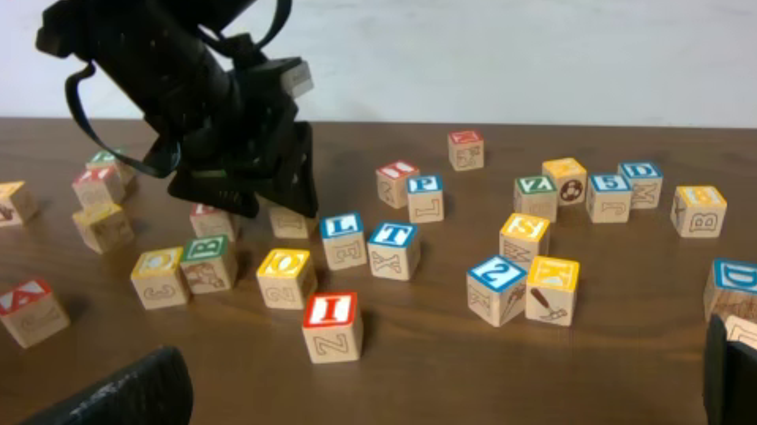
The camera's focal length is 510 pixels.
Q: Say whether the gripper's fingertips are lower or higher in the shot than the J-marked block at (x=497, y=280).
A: lower
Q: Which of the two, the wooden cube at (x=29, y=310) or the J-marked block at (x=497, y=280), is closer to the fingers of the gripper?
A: the J-marked block
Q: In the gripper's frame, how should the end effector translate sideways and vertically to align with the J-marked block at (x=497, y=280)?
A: 3.2 cm to the right, 10.5 cm down
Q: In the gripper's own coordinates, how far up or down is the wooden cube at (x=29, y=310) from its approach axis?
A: 12.6 cm down
